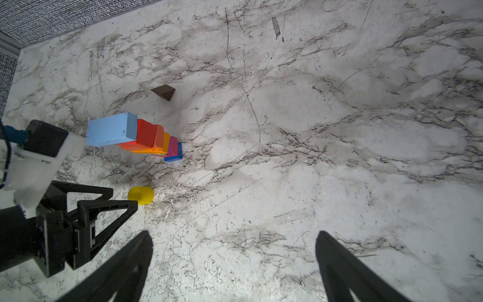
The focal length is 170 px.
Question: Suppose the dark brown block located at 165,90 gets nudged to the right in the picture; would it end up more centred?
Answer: yes

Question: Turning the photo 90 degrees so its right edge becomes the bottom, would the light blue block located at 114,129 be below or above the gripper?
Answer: above

